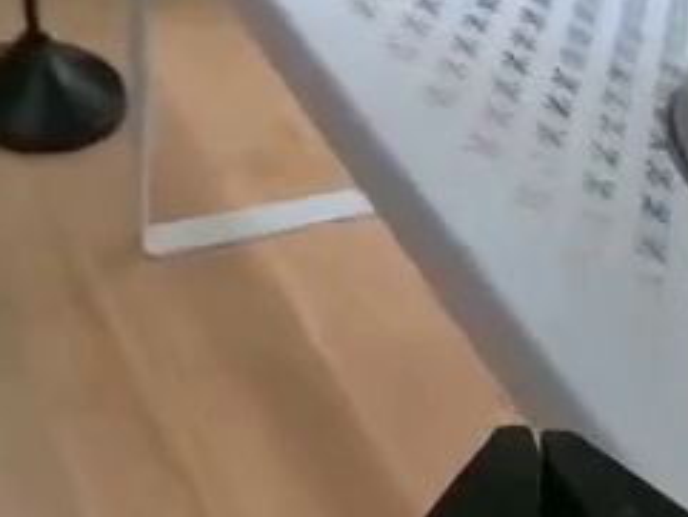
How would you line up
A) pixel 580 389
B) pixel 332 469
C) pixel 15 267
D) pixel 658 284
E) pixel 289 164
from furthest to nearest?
pixel 289 164
pixel 15 267
pixel 332 469
pixel 658 284
pixel 580 389

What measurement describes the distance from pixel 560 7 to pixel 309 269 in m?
0.168

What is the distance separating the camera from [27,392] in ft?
0.988

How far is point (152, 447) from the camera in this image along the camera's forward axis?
0.292 metres

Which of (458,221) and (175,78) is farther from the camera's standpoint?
(175,78)

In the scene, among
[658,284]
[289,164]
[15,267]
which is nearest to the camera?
[658,284]

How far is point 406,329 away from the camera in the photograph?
344mm

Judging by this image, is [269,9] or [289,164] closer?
[269,9]

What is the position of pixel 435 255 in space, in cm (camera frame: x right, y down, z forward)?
(1.5, 0.0, 15.1)

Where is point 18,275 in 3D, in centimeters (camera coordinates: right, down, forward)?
(-11.1, 0.7, 33.6)

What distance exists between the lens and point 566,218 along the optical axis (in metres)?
0.157

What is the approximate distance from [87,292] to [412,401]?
120 millimetres

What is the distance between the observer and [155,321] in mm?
330

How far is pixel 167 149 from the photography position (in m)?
0.396

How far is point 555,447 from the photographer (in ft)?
0.318

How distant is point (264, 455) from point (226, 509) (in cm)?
2.3

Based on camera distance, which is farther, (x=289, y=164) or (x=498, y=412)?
(x=289, y=164)

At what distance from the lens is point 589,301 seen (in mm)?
142

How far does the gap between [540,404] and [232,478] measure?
0.174 meters

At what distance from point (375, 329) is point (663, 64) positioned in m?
0.165

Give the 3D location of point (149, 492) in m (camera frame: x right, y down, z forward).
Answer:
(-0.057, 0.070, 0.281)

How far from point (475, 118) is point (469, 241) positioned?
37mm

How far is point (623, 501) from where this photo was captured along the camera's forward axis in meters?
0.080
